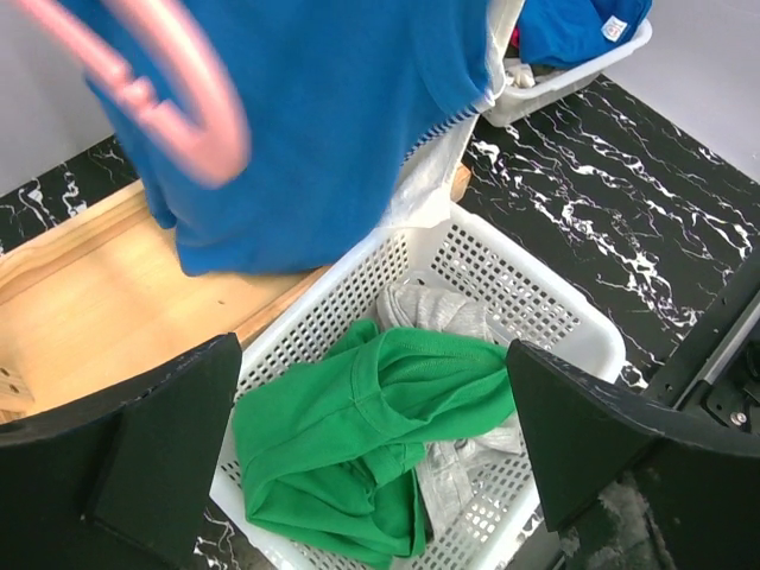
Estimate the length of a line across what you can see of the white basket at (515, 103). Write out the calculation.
Real size ≈ 24.0 cm
Edges: (484, 117), (651, 35)
Apparent size = sqrt((651 - 484)^2 + (117 - 35)^2) = 186 px
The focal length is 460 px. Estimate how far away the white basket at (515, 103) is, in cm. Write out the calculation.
Distance = focal length * real size / apparent size = 460 * 24.0 / 186 = 59.4 cm
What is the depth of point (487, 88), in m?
0.296
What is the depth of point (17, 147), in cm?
54.5
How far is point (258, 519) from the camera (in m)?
0.349
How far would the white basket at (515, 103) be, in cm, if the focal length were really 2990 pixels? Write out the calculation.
Distance = focal length * real size / apparent size = 2990 * 24.0 / 186 = 385.8 cm
